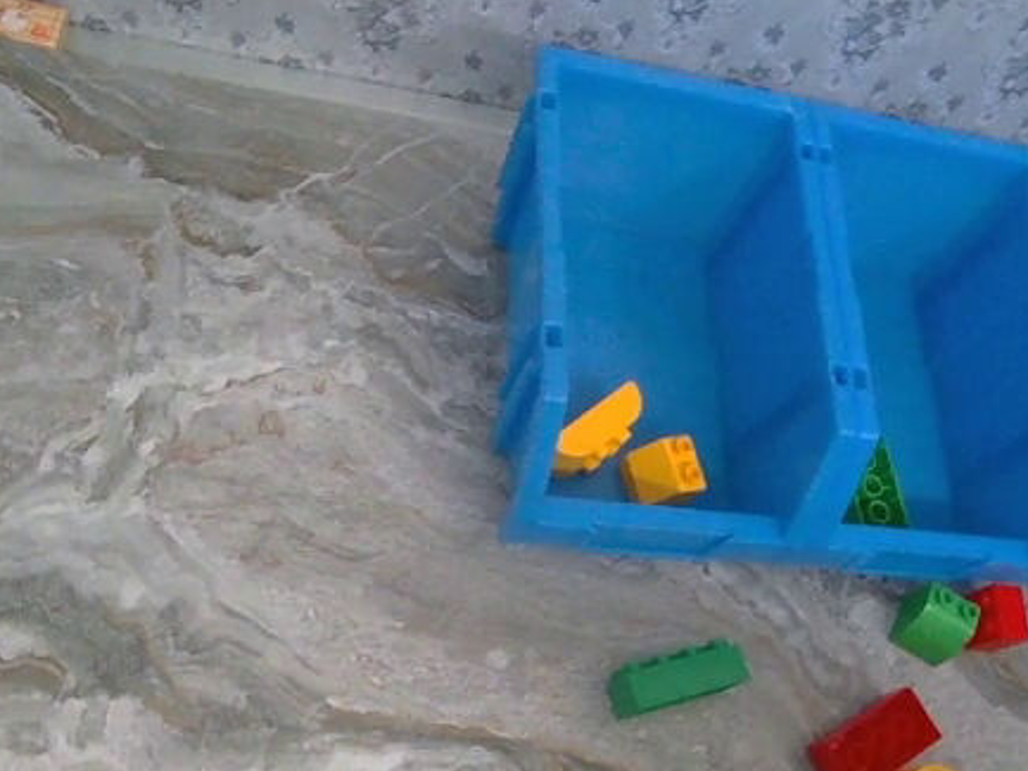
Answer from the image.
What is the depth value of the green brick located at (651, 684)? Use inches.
Around 17.8 in.

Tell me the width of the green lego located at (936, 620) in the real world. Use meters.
Around 0.039 m.

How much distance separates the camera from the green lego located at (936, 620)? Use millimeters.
Around 511 mm.

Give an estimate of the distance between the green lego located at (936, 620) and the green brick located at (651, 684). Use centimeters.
Around 17.8 cm.

